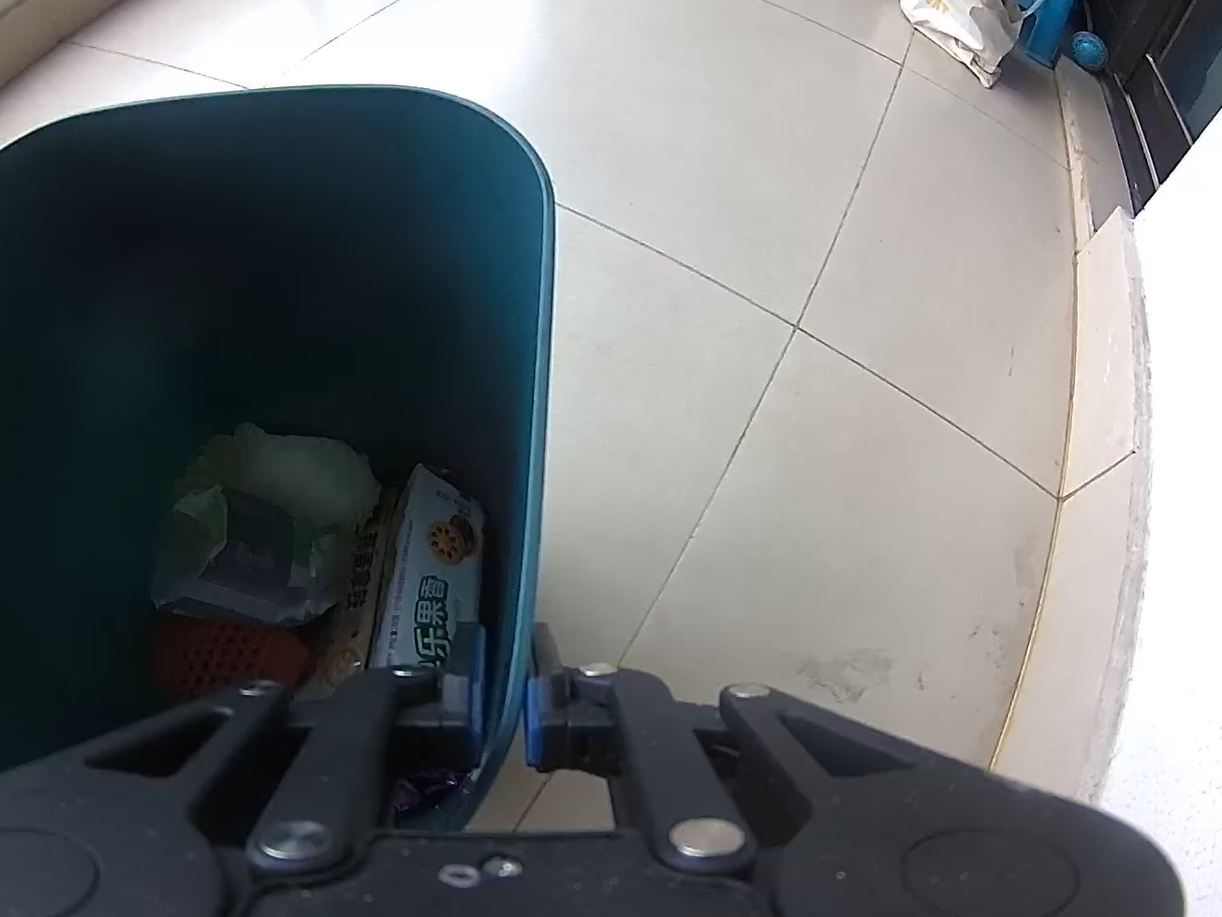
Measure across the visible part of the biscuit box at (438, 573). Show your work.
Physical size ≈ 4.2 cm
Endpoints: (390, 565), (479, 581)
Apparent size = sqrt((479 - 390)^2 + (581 - 565)^2) = 90 px
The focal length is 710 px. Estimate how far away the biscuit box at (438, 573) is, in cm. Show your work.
Depth = focal length * physical size / apparent size = 710 * 4.2 / 90 = 33.1 cm
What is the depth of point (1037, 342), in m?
0.539
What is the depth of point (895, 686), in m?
0.406
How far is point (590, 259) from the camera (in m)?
0.536
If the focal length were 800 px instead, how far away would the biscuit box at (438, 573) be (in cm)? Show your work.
Depth = focal length * physical size / apparent size = 800 * 4.2 / 90 = 37.3 cm
